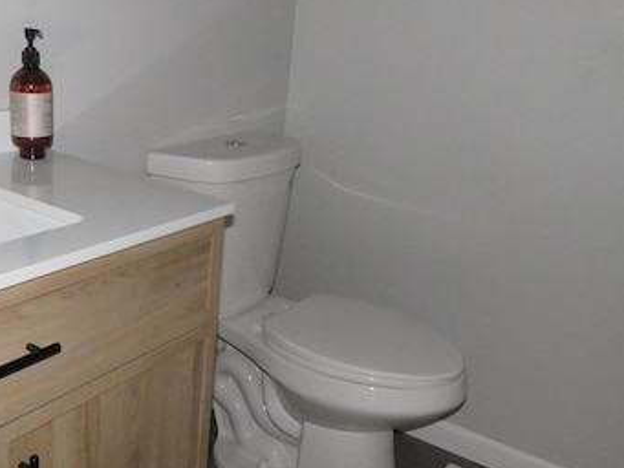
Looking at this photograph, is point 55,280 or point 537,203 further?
point 537,203

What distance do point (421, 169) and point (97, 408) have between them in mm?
1212

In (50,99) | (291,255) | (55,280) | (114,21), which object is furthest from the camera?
(291,255)

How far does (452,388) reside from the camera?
169cm

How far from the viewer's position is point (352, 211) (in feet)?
7.19

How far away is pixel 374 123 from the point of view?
6.87 feet

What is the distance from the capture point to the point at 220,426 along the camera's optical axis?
6.77 ft

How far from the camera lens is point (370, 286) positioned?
7.30ft

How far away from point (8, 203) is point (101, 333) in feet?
0.92

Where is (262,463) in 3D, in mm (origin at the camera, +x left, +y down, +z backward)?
(132, 601, -1966)

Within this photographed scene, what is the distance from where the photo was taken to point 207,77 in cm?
188

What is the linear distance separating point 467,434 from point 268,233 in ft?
2.79

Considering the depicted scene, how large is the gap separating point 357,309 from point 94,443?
2.97 feet

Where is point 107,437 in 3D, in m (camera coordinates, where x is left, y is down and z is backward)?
(0.32, 0.32, -1.14)

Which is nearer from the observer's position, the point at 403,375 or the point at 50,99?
the point at 50,99

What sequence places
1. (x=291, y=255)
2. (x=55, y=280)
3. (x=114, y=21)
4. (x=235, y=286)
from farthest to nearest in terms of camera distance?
(x=291, y=255) → (x=235, y=286) → (x=114, y=21) → (x=55, y=280)

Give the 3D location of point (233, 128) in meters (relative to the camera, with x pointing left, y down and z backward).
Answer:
(0.22, -0.29, -2.02)

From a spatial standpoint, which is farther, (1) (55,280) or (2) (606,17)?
(2) (606,17)

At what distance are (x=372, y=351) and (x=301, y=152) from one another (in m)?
0.68

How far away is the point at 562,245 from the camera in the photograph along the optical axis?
6.30 feet

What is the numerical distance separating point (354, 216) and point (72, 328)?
4.18 ft

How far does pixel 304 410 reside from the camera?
179 cm

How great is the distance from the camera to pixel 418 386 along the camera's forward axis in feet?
5.39
